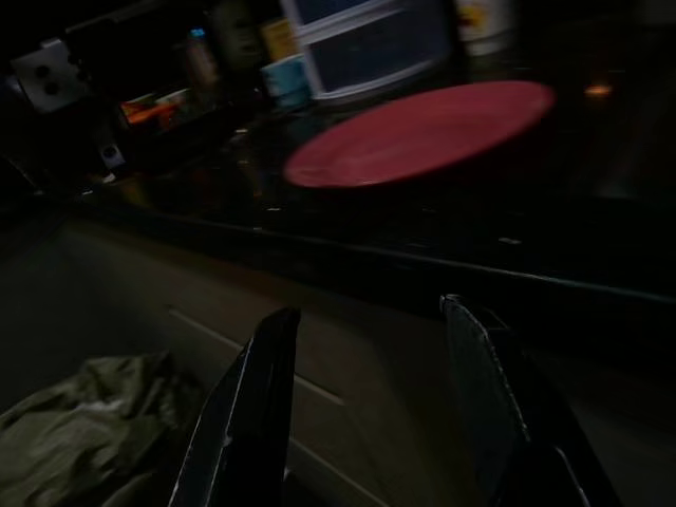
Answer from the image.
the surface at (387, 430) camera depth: 44.1 cm
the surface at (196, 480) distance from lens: 6.1 cm
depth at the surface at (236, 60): 85.9 cm
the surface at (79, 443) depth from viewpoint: 80.3 cm
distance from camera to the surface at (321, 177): 33.9 cm
